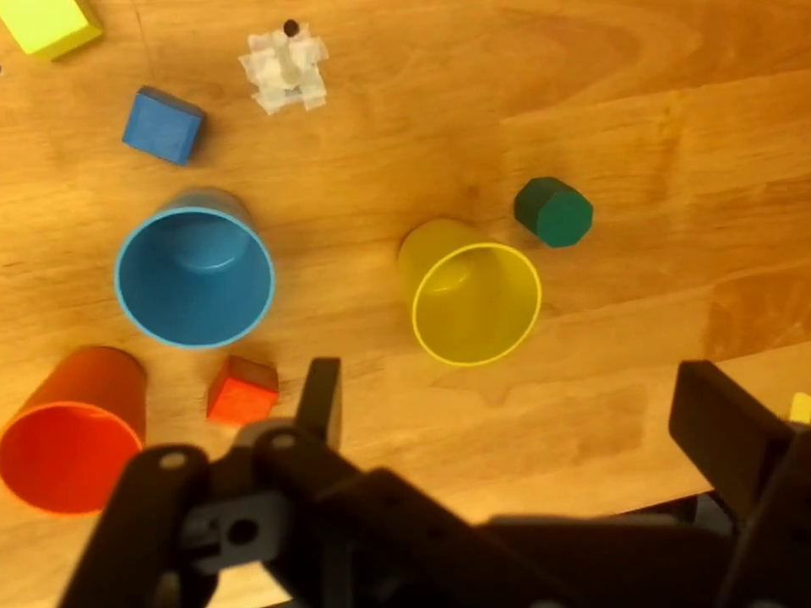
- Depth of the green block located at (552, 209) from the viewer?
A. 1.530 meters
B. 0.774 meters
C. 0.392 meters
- C. 0.392 meters
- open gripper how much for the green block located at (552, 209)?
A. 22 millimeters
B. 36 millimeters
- B. 36 millimeters
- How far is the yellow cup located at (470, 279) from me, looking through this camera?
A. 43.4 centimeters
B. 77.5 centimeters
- A. 43.4 centimeters
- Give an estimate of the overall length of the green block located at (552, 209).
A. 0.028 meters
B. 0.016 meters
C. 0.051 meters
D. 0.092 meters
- C. 0.051 meters
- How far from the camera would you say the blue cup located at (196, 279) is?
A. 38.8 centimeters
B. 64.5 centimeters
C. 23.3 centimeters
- A. 38.8 centimeters
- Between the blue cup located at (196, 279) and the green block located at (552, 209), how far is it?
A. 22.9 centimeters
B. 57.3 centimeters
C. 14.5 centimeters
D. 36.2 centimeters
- A. 22.9 centimeters
